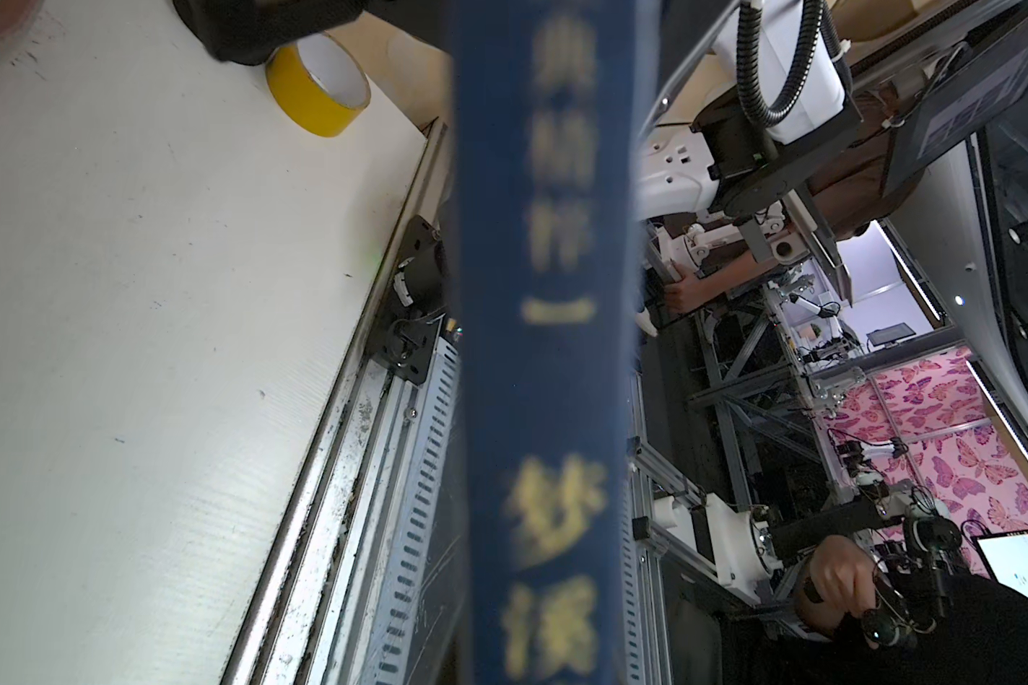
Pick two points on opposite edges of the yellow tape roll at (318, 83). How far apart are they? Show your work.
Real size ≈ 9.2 cm
Opposite edges: (287, 113), (348, 52)
Size in the image = sqrt((348 - 287)^2 + (113 - 52)^2) = 86 px
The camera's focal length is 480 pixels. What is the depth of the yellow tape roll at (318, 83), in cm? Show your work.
Depth = focal length * real size / size in the image = 480 * 9.2 / 86 = 51.3 cm
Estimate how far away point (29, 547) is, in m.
0.24
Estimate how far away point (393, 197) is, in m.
0.57
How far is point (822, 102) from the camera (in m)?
0.35
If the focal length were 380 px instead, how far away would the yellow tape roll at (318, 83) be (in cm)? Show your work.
Depth = focal length * real size / size in the image = 380 * 9.2 / 86 = 40.7 cm
